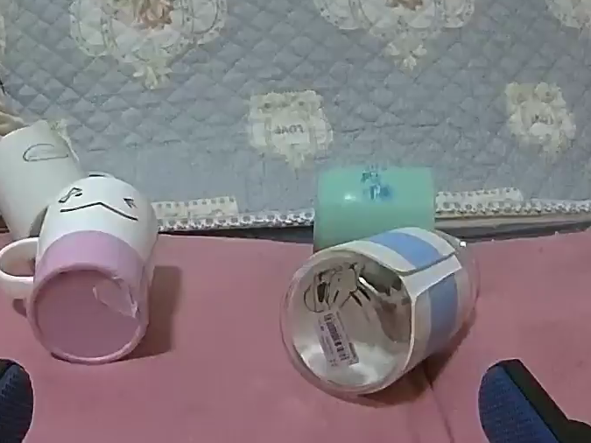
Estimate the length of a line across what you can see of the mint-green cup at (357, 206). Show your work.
Physical size: about 8.8 cm
Edges: (315, 209), (434, 202)
Size in pixels = sqrt((434 - 315)^2 + (209 - 202)^2) = 119 px
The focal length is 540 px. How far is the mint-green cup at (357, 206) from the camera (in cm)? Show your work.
Depth = focal length * physical size / size in pixels = 540 * 8.8 / 119 = 39.9 cm
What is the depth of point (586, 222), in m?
0.496
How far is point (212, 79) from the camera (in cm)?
58.7
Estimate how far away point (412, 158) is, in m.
0.548
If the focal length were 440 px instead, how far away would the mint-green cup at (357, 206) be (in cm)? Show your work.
Depth = focal length * physical size / size in pixels = 440 * 8.8 / 119 = 32.5 cm
